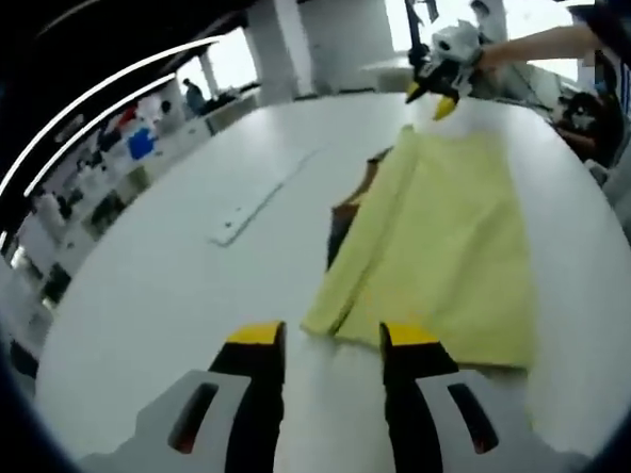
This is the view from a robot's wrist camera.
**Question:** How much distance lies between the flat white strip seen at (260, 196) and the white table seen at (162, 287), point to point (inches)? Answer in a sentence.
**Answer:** The real-world distance between the flat white strip seen at (260, 196) and the white table seen at (162, 287) is approximately 7.9 in.

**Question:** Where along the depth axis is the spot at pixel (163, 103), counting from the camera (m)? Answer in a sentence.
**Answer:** The z-distance from the camera to the spot at pixel (163, 103) is 2.907 m.

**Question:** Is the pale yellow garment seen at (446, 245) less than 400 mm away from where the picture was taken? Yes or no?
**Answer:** yes

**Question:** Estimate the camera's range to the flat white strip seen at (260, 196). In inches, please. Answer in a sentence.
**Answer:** In this image, the depth of the flat white strip seen at (260, 196) is roughly 13.2 in.

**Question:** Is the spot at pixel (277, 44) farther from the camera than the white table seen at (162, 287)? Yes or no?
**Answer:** yes

